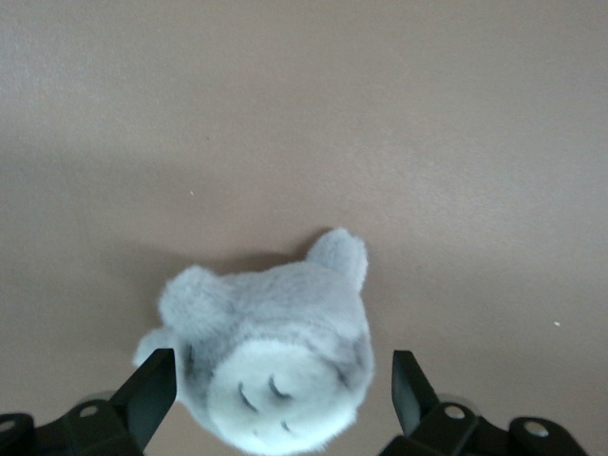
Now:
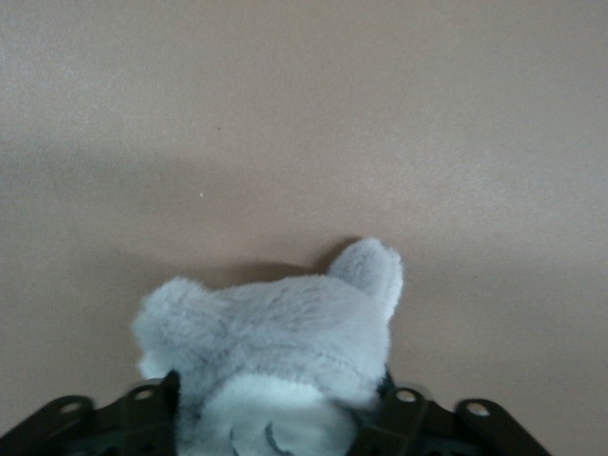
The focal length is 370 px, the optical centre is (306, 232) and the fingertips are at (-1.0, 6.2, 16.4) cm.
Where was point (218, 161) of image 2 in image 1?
[206, 165]
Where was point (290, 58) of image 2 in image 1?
[268, 81]
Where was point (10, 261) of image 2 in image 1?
[28, 245]
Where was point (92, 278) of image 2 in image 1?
[98, 262]
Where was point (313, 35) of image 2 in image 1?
[288, 63]
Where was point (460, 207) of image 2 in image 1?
[408, 208]
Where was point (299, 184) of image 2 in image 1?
[274, 186]
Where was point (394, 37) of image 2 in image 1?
[355, 67]
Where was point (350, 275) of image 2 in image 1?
[325, 258]
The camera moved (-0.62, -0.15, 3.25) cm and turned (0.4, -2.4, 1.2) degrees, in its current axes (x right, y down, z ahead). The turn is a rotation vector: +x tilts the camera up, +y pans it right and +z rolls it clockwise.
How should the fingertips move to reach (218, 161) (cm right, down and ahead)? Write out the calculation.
Match in image 1: (206, 165)
Lens distortion: small
Corrected for the turn = (206, 165) rotated by (-0.4, 2.4, -1.2) degrees = (221, 170)
Shift in y = 170 − 161 = 9 px, too small to triangulate
Depth by eye ≈ 15.2 cm
Right of the camera = (x − centre x) × depth / focal length = (218 − 306) × 15.2 / 370 = -3.6 cm
Down from the camera = (y − centre y) × depth / focal length = (161 − 232) × 15.2 / 370 = -2.9 cm
From the fingertips = (right, down, depth) − fingertips = (-3.6, -2.9, 15.2) − (-1.0, 6.2, 16.4) = (-2.6, -9.1, -1.2) cm
Is that point where the fingertips would close? no
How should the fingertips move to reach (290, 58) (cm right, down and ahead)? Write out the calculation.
Match in image 1: (268, 81)
Lens distortion: small
Corrected for the turn = (268, 81) rotated by (-0.4, 2.4, -1.2) degrees = (281, 85)
Shift in y = 85 − 58 = 27 px
Pixels from centre = 85 − 232 = -147 px
Depth = (focal length × move down − pixels from centre × move ahead) / shift = (370 × (-0.15) − (-147) × 3.25) / 27 = (-55.5 − (-477.75)) / 27 = 422.25 / 27 = 15.6 cm
Right of the camera = (x − centre x) × depth / focal length = (290 − 306) × 15.6 / 370 = -0.7 cm
Down from the camera = (y − centre y) × depth / focal length = (58 − 232) × 15.6 / 370 = -7.3 cm
From the fingertips = (right, down, depth) − fingertips = (-0.7, -7.3, 15.6) − (-1.0, 6.2, 16.4) = (0.3, -13.5, -0.8) cm
Is that point where the fingertips would close? no
